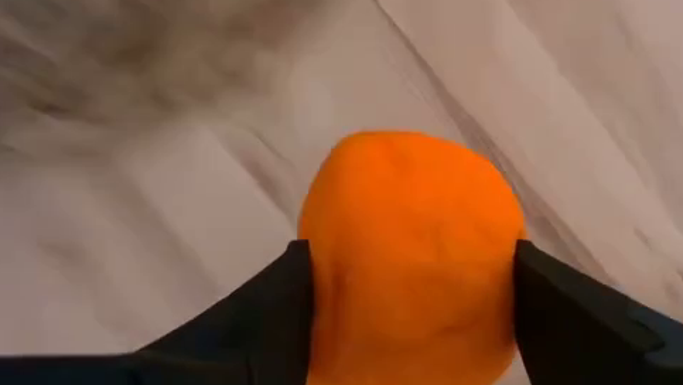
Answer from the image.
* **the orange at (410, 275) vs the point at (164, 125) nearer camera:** the orange at (410, 275)
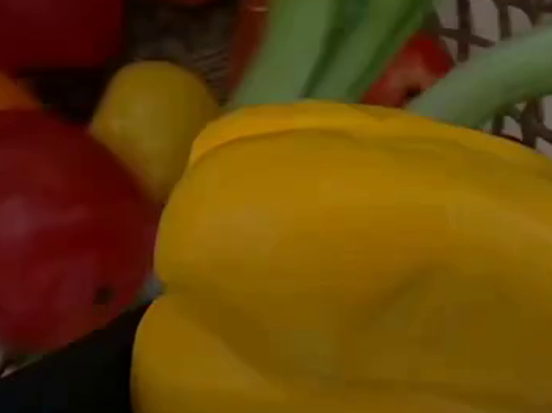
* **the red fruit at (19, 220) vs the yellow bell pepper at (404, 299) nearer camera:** the yellow bell pepper
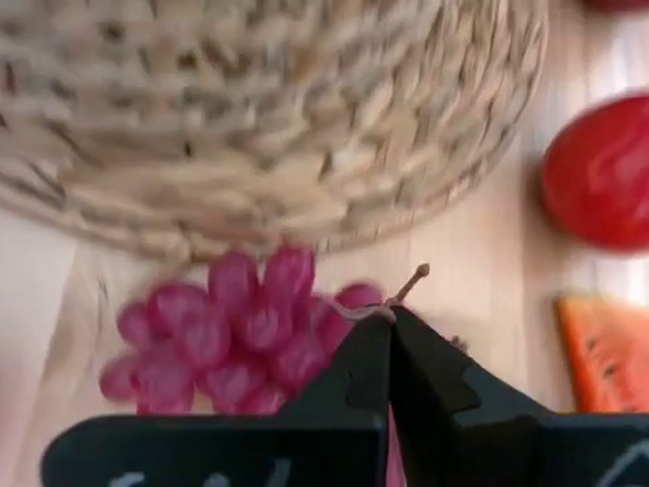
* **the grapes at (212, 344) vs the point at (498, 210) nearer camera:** the grapes at (212, 344)
